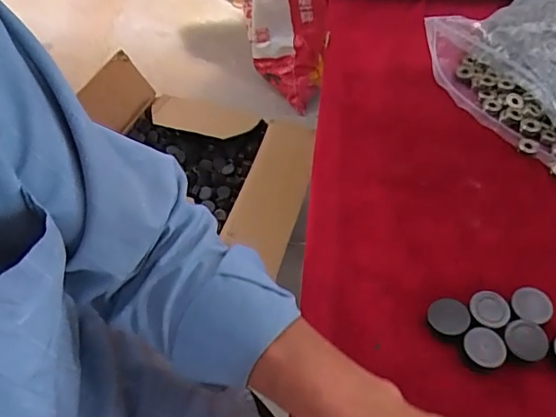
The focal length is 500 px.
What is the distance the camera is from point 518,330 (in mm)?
386

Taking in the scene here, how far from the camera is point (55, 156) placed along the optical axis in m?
0.288

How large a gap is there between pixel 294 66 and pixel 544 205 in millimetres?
1385

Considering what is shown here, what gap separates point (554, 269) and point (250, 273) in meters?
0.274

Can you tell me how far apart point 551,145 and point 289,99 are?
4.330 feet

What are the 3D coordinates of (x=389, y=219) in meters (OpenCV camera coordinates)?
(0.109, 0.011, 0.480)

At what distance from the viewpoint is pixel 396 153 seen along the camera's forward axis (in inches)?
20.39

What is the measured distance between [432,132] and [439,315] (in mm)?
228

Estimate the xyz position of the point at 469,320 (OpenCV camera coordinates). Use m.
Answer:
(0.153, 0.089, 0.392)

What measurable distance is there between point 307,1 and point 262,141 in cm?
56.8

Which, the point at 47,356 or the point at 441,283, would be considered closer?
the point at 47,356

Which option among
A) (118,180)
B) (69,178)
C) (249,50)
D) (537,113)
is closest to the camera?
(69,178)

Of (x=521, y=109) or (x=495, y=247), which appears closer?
(x=495, y=247)

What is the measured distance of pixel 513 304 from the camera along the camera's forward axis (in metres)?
0.401

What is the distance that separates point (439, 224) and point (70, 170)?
32.6 centimetres

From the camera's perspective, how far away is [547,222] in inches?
18.35

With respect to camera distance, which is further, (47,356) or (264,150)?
(264,150)

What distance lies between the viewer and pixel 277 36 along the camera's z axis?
66.74 inches

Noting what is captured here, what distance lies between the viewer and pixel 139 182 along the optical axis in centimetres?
35.0

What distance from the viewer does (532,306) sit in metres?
0.401

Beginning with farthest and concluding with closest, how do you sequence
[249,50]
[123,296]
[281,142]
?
[249,50] > [281,142] > [123,296]

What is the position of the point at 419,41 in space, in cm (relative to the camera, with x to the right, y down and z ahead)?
(18.5, -21.7, 64.3)

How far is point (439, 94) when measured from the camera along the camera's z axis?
58.5 centimetres
